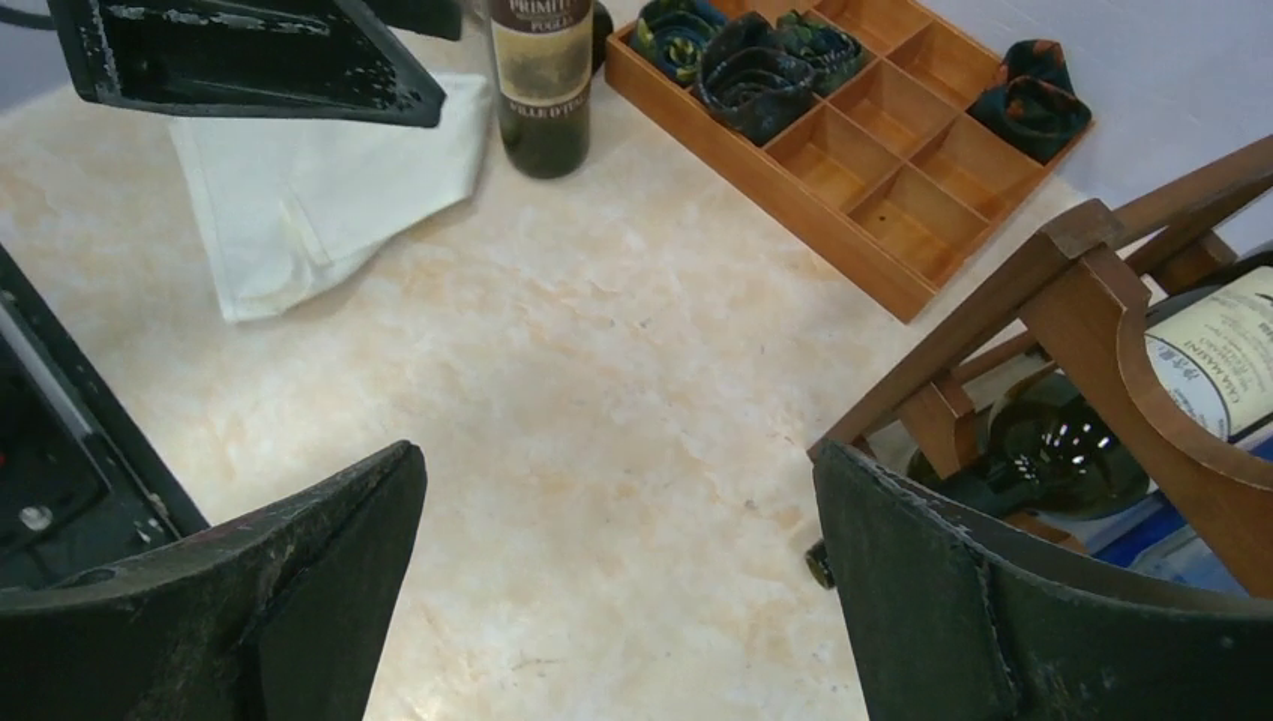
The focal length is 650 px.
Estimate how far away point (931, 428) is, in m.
0.331
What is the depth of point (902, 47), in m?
0.585
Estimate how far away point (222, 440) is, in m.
0.435
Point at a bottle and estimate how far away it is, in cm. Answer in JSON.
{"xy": [541, 29], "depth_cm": 40.8}
